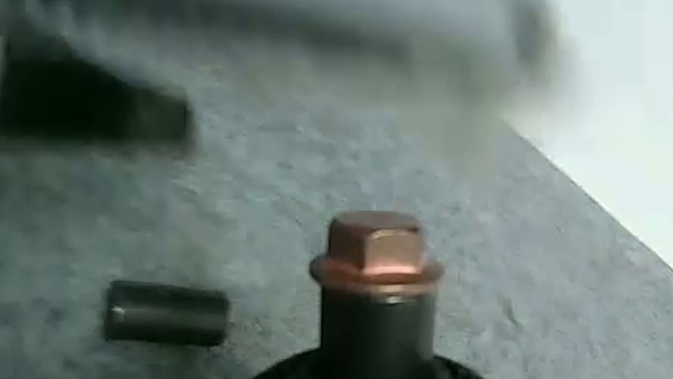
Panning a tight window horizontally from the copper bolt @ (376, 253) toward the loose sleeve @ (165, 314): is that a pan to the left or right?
left
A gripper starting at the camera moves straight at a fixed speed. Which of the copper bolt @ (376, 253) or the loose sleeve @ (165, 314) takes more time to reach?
the loose sleeve
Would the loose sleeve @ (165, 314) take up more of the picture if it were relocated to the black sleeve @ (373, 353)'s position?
yes
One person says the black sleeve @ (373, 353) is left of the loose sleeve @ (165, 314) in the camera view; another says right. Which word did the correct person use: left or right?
right
